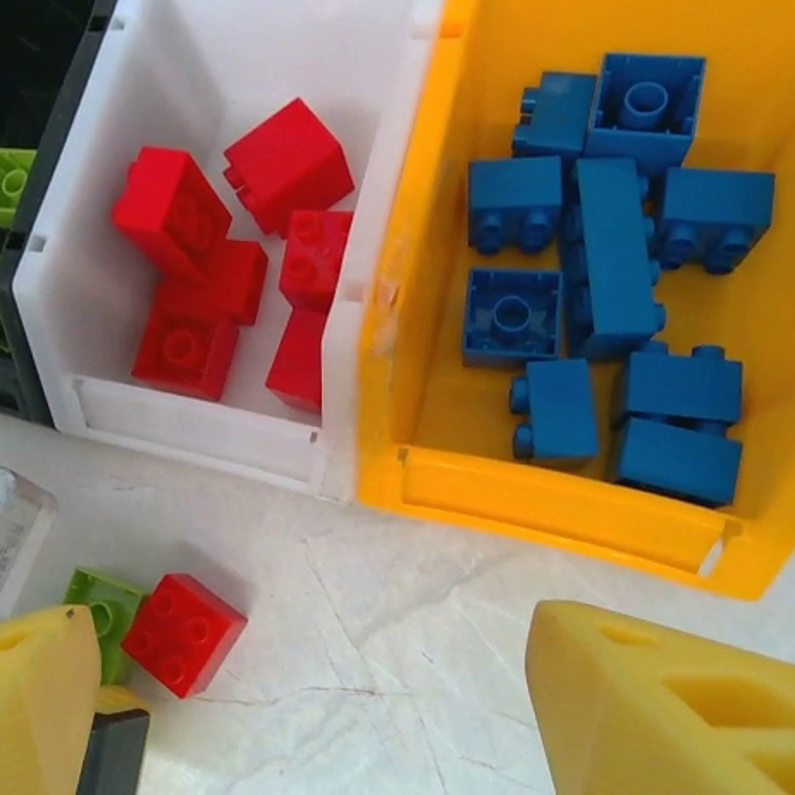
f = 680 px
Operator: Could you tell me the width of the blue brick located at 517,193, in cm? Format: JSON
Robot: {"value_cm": 3.1}
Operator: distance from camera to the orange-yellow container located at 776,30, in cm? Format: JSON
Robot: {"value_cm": 20.5}
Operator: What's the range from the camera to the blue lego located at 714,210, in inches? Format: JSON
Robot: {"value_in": 8.5}
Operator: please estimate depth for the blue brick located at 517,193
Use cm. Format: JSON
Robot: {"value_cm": 23.3}
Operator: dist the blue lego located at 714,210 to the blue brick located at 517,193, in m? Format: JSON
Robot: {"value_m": 0.062}
